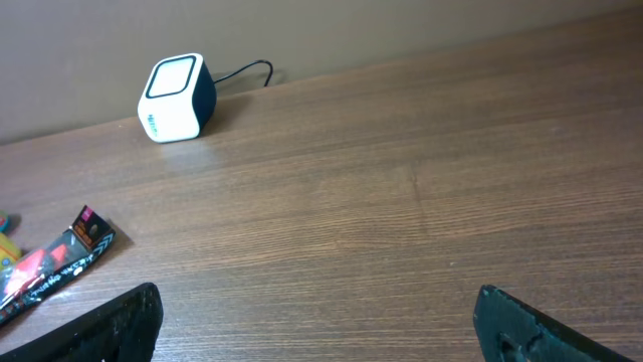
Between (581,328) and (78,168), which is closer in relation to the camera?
(581,328)

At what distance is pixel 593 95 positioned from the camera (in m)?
0.356

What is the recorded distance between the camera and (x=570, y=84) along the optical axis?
381mm

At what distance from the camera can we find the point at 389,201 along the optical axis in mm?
299

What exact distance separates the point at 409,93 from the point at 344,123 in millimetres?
105

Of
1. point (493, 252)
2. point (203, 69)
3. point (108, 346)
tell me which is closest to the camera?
point (108, 346)

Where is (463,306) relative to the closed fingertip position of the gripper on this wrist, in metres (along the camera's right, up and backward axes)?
(0.096, -0.048, -0.118)

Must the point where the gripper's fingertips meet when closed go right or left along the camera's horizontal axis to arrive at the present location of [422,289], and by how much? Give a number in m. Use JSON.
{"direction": "right", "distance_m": 0.073}

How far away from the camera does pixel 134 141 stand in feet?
1.722

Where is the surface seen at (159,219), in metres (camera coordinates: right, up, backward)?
(-0.174, -0.043, -0.354)

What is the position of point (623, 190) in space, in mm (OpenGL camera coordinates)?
(240, -8, -254)

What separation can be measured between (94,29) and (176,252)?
0.458m

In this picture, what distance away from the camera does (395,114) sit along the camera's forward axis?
0.414 m

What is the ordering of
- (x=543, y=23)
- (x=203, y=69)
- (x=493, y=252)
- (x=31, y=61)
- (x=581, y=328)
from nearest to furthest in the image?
1. (x=581, y=328)
2. (x=493, y=252)
3. (x=203, y=69)
4. (x=543, y=23)
5. (x=31, y=61)

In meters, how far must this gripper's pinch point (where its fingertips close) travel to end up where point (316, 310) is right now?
0.150

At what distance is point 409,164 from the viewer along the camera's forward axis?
13.12 inches

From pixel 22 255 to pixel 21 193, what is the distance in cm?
17.0

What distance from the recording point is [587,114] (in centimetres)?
33.4

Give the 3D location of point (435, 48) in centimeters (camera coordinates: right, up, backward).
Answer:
(20.1, 22.6, -55.7)

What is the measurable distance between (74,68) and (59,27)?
69mm

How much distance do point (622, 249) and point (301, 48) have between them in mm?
493

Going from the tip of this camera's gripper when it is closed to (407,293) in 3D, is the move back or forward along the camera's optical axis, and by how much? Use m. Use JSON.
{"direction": "forward", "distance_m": 0.134}

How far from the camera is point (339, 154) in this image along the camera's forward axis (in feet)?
1.229

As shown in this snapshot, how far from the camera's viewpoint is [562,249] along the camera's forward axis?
22.7 cm

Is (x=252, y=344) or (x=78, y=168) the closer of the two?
(x=252, y=344)

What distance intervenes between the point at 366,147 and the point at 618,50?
0.357m
